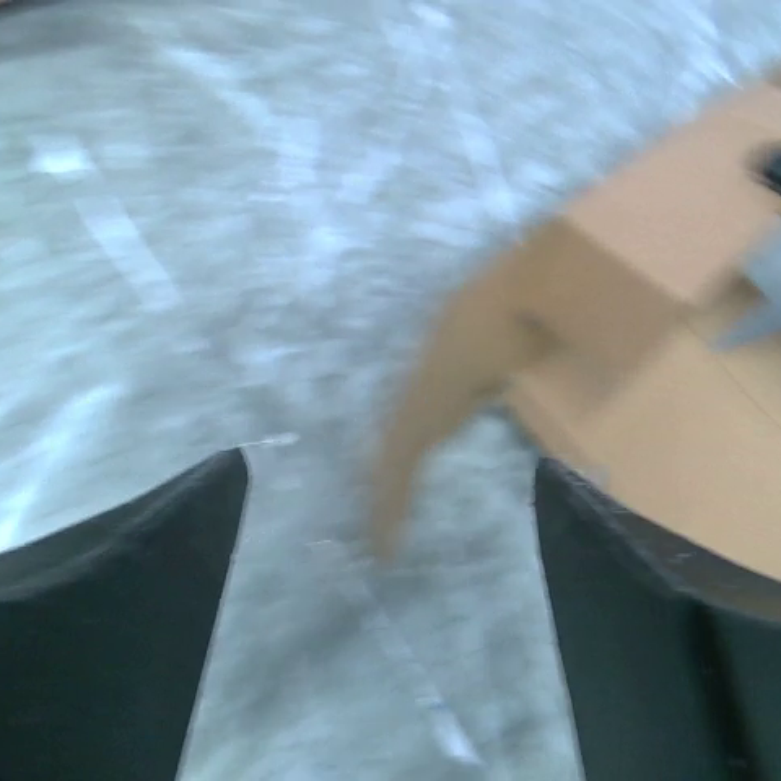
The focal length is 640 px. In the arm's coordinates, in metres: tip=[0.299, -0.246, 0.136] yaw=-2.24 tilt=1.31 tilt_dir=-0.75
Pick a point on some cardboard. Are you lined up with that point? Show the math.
Cardboard: pixel (594, 324)
Where the gripper would land if lowered vertically: (311, 554)
Offset right in the image ≈ 0.090 m
Offset up in the image ≈ 0.078 m
Image right, in the arm's axes = (cos(yaw), sin(yaw)) = (cos(-2.24), sin(-2.24)) = (-0.620, -0.784)
Image up, in the arm's axes = (-sin(yaw), cos(yaw)) = (0.784, -0.620)
Move = offset right × image right + offset up × image up = 0.090 × (-0.620, -0.784) + 0.078 × (0.784, -0.620) = (0.005, -0.119) m
New position = tip + move = (0.299, -0.246) + (0.005, -0.119) = (0.304, -0.365) m
Distance to move = √(0.005² + (-0.119)²) = 0.119 m
Lined up (within 0.02 m)? 0.119 ≥ 0.02, so no
